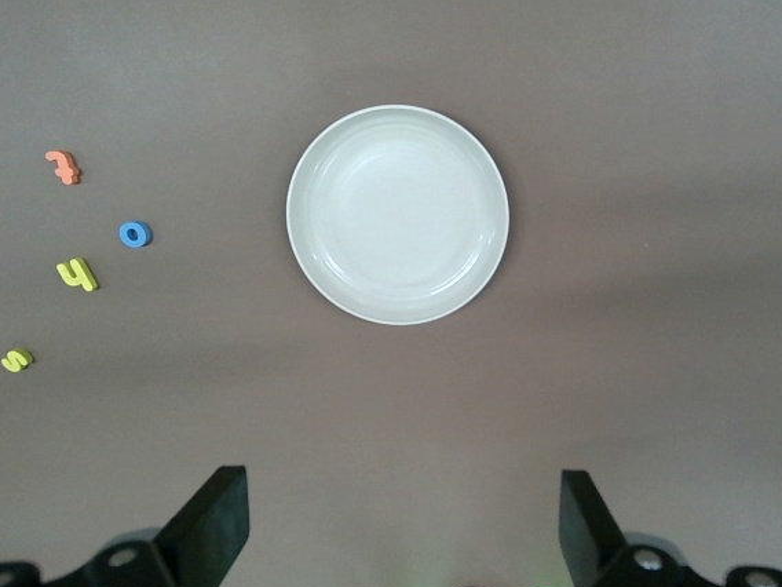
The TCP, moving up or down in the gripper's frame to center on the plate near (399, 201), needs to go 9.9cm up.
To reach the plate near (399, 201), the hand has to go left.
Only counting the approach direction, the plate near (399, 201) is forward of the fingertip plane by 33.8cm.
